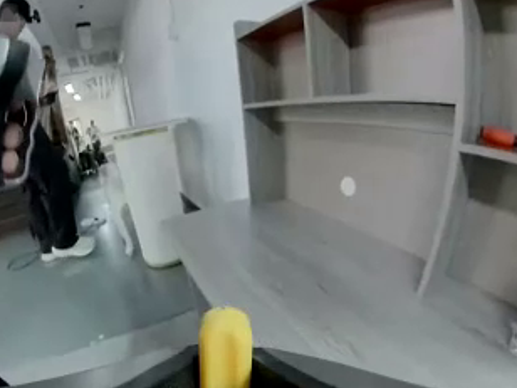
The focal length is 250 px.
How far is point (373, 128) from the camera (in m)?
0.508
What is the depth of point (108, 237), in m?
1.773
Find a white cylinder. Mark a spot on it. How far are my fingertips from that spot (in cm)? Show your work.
Where the fingertips would meet: pixel (210, 342), depth ≈ 10.7 cm
White cylinder: pixel (145, 153), depth ≈ 113.6 cm
Ahead = object depth - fingertip depth = 113.6 - 10.7 = 102.9 cm
Right of the fingertips ≈ -37.3 cm
Down from the fingertips ≈ -37.9 cm
Distance = sqrt(ahead^2 + right^2 + down^2) = sqrt(102.9^2 + (-37.3)^2 + (-37.9)^2) = 115.8 cm
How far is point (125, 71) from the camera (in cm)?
318.7
